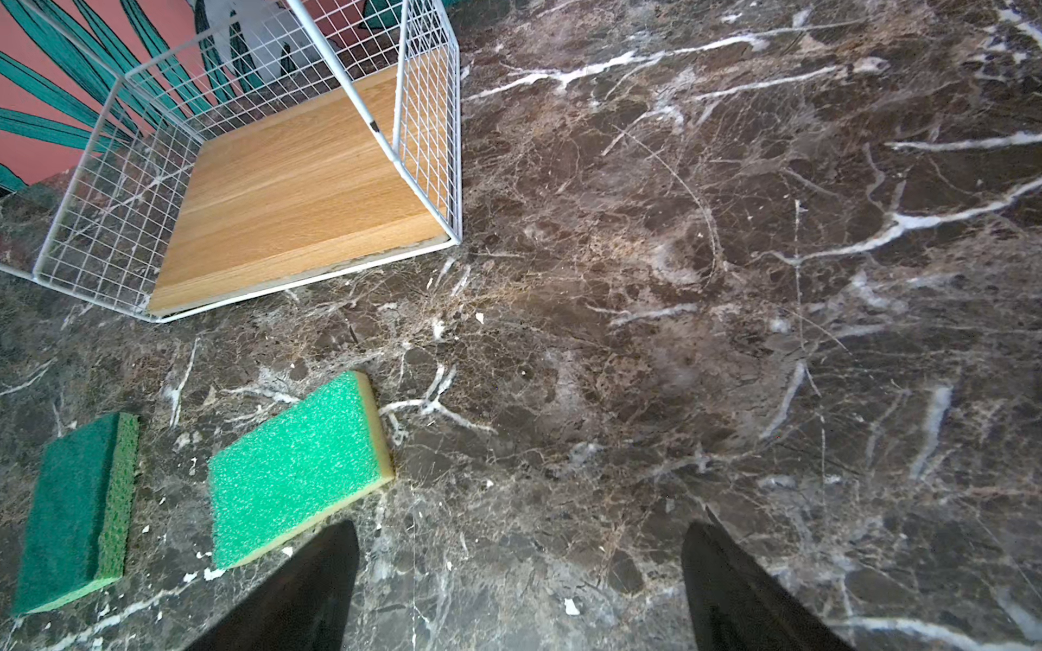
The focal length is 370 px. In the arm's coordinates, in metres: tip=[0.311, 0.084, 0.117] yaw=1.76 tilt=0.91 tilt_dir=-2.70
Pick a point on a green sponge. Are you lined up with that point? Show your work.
Green sponge: at (312, 459)
Going straight down, the gripper lands at: (575, 523)
Gap right in the picture ≈ -0.156 m
Gap up in the picture ≈ 0.032 m
Picture right, in the arm's axes = (cos(yaw), sin(yaw)) = (cos(1.76), sin(1.76)) = (-0.188, 0.982)
Picture up, in the arm's axes = (-sin(yaw), cos(yaw)) = (-0.982, -0.188)
Move = gap right · picture right + gap up · picture up = -0.156 · (-0.188, 0.982) + 0.032 · (-0.982, -0.188) = (-0.002, -0.159) m
New position = tip + move = (0.311, 0.084) + (-0.002, -0.159) = (0.309, -0.075) m
Distance to move = √((-0.002)² + (-0.159)²) = 0.159 m
Lined up (within 0.02 m)? 0.159 ≥ 0.02, so no
